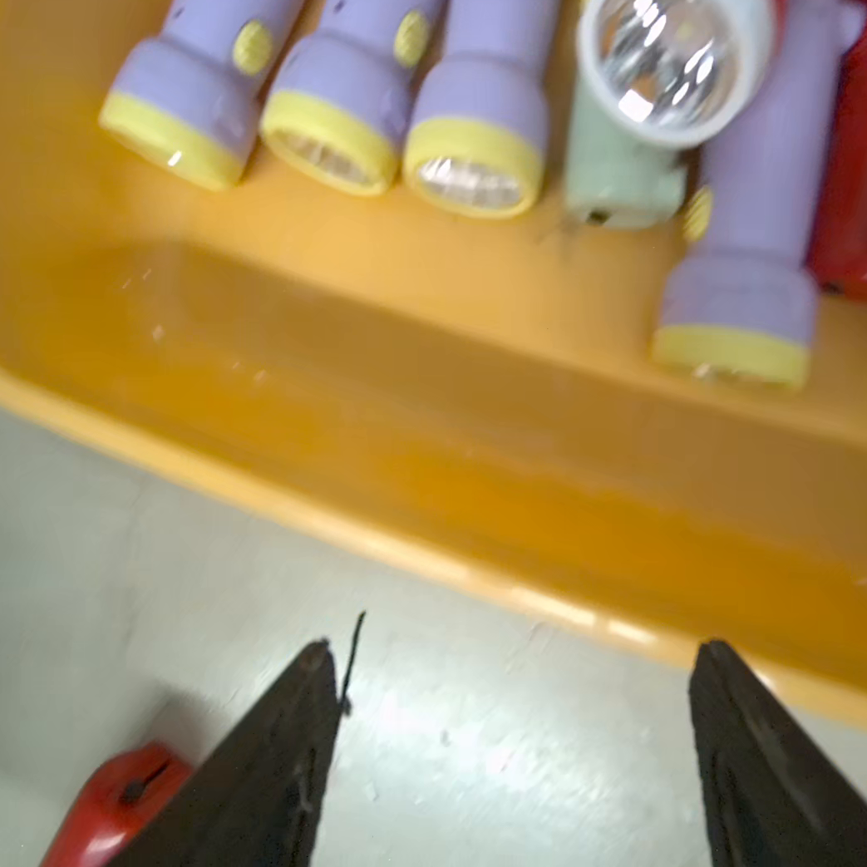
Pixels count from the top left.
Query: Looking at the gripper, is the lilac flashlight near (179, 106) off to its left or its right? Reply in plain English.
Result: Pretty sure it's left.
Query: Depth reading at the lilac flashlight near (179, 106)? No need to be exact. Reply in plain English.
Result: 19 centimeters or so.
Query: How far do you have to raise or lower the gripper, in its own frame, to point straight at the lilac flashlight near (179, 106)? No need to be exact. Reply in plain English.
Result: 8 centimeters up in the tool frame.
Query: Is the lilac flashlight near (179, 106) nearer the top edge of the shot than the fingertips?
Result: Yes.
